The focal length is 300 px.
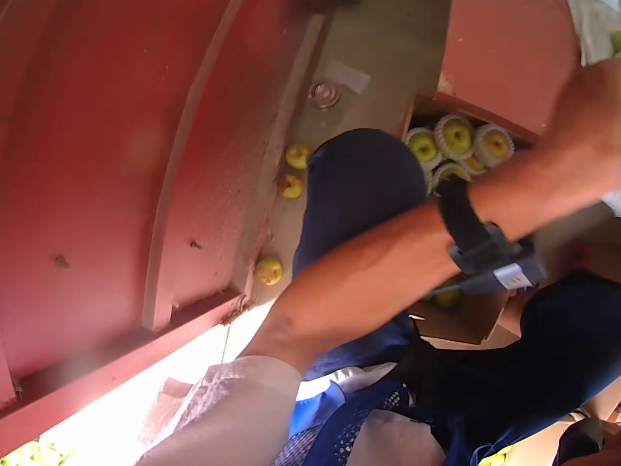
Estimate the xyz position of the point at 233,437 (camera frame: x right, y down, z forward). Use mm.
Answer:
(-53, 139, 165)

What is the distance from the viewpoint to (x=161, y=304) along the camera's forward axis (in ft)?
1.393

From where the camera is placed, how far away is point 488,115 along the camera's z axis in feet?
1.081

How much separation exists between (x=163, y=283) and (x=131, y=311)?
7.0 centimetres

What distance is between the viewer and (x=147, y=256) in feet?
1.343

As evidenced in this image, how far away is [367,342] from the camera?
0.335 m

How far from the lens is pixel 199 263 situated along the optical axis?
55.2cm

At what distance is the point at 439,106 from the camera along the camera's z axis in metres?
0.350

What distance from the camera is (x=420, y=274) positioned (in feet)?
0.602

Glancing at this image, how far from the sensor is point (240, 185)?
25.32 inches

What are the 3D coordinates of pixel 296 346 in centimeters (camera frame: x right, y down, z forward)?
(-1.1, 9.2, 23.2)

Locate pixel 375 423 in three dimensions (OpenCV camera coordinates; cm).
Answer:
(7.2, 20.1, 26.5)

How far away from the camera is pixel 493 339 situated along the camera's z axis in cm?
44.0
